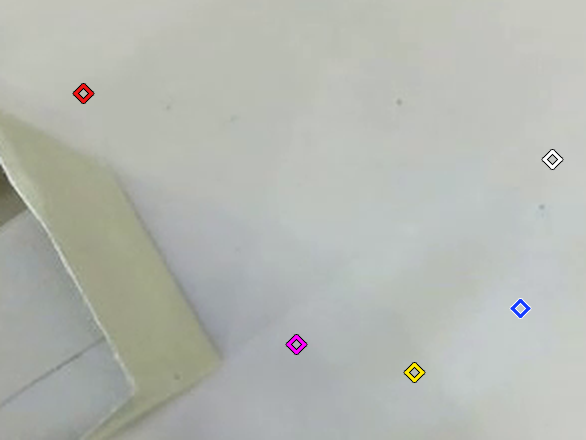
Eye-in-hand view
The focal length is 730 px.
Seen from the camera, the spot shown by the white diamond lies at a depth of 23.8 cm.
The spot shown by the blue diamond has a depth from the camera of 23.1 cm.
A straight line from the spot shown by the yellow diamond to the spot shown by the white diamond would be 8.6 cm long.
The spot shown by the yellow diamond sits 23.1 cm from the camera.
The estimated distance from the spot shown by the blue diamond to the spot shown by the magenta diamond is 7.5 cm.
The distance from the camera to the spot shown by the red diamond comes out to 26.1 cm.
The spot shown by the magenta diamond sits 23.7 cm from the camera.
